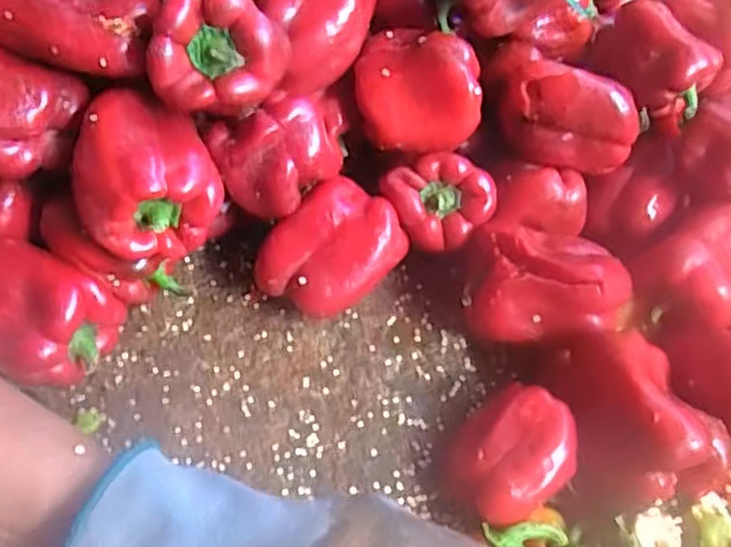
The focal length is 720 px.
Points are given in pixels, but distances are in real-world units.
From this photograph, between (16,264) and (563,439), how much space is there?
0.34 metres

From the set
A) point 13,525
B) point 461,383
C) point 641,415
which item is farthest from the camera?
point 461,383

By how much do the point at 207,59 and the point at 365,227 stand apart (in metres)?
0.14

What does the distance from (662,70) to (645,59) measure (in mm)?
13

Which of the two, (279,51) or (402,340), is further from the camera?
(402,340)

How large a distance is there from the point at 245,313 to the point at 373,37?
8.18 inches

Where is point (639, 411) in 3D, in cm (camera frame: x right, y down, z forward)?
(14.8, 7.5, 39.1)

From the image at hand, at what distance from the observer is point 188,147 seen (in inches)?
16.52

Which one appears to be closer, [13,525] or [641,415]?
[13,525]

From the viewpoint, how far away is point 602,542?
40.9cm

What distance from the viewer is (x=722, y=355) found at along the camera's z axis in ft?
1.34

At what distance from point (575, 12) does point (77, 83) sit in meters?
0.31

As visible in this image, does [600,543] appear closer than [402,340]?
Yes

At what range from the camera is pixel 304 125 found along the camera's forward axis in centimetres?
43.7

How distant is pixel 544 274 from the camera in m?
0.44

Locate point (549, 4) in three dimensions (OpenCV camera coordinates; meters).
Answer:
(0.112, -0.164, 0.441)

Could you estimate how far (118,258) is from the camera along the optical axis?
0.45m

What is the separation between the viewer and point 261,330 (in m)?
0.51

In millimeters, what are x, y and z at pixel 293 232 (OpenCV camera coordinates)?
(-48, -27, 475)

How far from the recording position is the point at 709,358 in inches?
16.36

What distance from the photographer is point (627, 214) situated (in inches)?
18.41

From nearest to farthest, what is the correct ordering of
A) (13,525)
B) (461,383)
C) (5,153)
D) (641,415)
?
1. (13,525)
2. (641,415)
3. (5,153)
4. (461,383)

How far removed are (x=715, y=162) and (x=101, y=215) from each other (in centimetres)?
35.9
